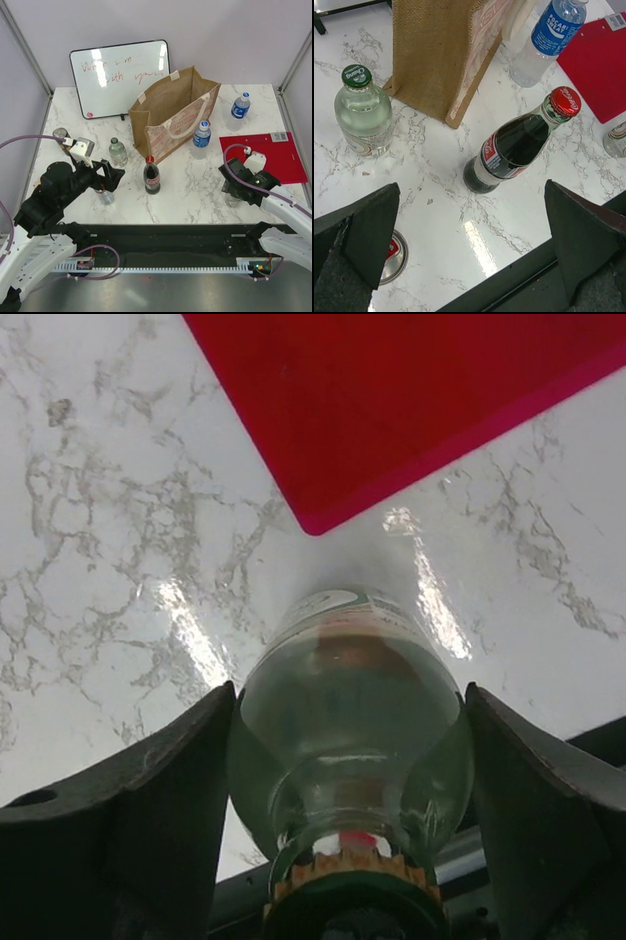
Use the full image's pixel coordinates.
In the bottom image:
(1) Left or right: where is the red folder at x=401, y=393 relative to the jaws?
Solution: right
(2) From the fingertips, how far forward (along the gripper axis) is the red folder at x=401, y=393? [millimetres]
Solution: 128 mm
